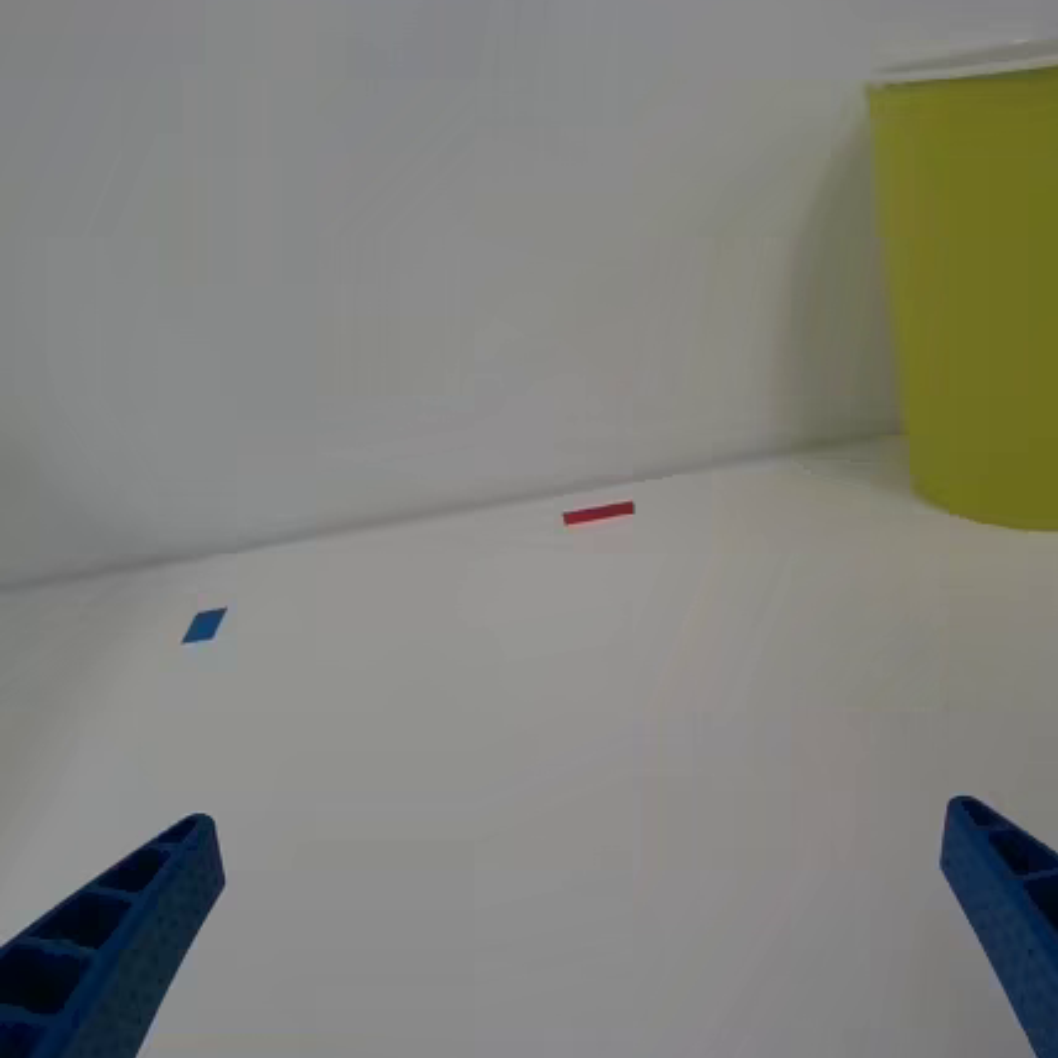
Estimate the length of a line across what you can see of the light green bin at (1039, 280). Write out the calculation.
Physical size ~ 23.3 cm
Edges: (1025, 54), (1054, 531)
Size in the image = sqrt((1054 - 1025)**2 + (531 - 54)**2) = 478 px
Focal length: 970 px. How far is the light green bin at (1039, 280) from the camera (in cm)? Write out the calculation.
Depth = focal length * physical size / size in the image = 970 * 23.3 / 478 = 47.3 cm
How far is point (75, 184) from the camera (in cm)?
55.8
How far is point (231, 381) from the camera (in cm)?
61.8
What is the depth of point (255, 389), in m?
0.621
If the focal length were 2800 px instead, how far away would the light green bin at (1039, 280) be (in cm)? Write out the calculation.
Depth = focal length * physical size / size in the image = 2800 * 23.3 / 478 = 136.5 cm
